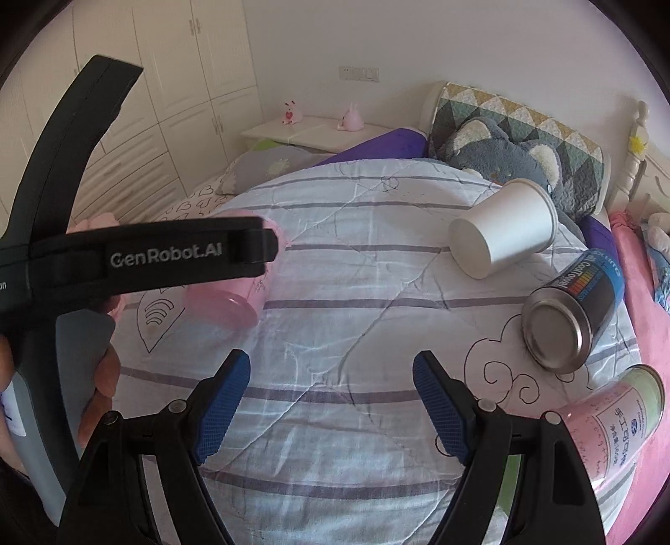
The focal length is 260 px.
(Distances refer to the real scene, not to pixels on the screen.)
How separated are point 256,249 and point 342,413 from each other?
4.29 inches

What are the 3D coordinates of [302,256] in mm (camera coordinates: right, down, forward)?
(-24, -27, 222)

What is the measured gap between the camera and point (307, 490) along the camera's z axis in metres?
0.11

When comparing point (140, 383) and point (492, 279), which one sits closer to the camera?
point (140, 383)

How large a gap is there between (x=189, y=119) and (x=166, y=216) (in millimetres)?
767

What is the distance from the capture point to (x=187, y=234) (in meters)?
0.07

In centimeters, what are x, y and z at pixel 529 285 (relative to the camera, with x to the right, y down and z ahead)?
(17.9, -0.2, 18.1)

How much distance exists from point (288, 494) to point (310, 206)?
0.26 metres

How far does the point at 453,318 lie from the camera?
0.17m

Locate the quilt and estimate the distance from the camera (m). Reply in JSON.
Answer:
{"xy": [356, 318], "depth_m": 0.180}

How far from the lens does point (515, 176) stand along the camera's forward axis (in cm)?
55.6

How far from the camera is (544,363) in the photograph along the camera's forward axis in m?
0.13

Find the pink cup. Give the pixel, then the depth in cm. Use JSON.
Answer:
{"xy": [228, 300], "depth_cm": 15.5}

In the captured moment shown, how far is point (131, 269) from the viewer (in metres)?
0.06

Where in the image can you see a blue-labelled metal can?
(574, 310)

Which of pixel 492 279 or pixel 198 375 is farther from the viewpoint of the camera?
pixel 492 279

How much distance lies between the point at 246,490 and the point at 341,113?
1.58 metres

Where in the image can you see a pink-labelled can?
[606,427]

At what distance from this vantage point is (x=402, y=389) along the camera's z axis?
14.5cm

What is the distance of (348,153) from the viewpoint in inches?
26.98

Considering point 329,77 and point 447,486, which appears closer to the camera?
point 447,486
